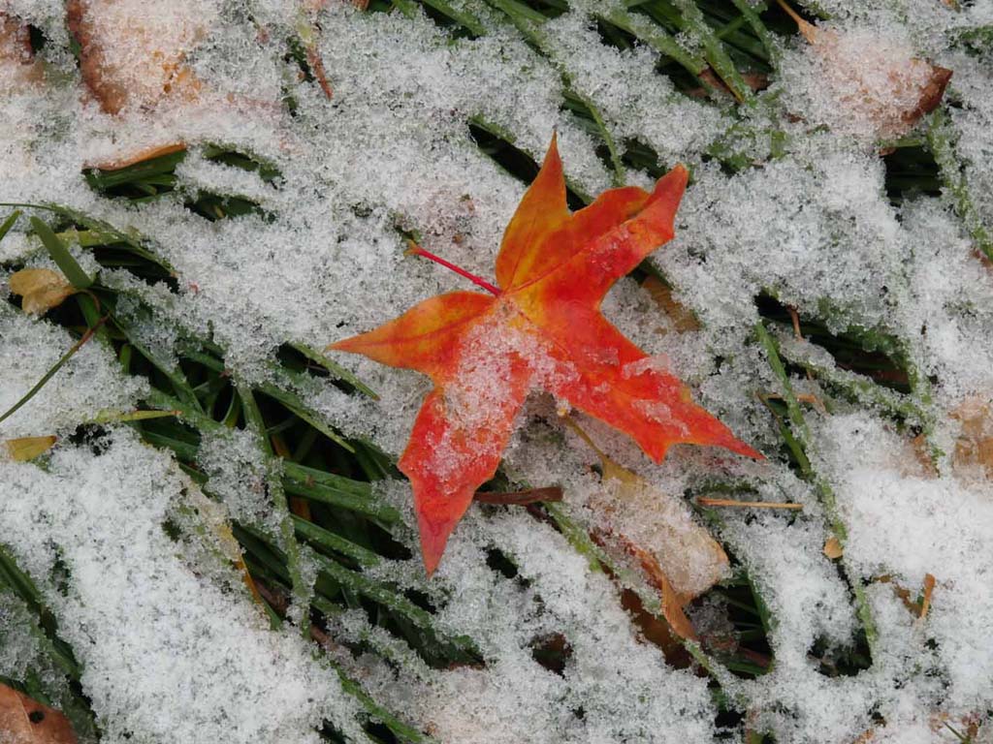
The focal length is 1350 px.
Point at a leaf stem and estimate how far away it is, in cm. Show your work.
Position in the image: (454, 267)
Edge pixels: (410, 246), (500, 293)
Apparent size = sqrt((500 - 410)**2 + (293 - 246)**2) = 102 px
True size ~ 1.9 cm
Distance = focal length * true size / apparent size = 1350 * 1.9 / 102 = 25.1 cm
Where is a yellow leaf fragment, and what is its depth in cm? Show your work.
Position in the image: (657, 538)
Edge pixels: (568, 418), (695, 635)
Apparent size = sqrt((695 - 568)**2 + (635 - 418)**2) = 251 px
True size ~ 5.1 cm
Distance = focal length * true size / apparent size = 1350 * 5.1 / 251 = 27.4 cm
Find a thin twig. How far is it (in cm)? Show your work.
Position in the image: (748, 503)
Edge pixels: (696, 501), (802, 507)
Apparent size = sqrt((802 - 696)**2 + (507 - 501)**2) = 106 px
True size ~ 2.2 cm
Distance = focal length * true size / apparent size = 1350 * 2.2 / 106 = 28.0 cm
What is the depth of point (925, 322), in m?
0.28
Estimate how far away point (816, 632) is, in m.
0.27
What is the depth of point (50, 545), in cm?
27.0
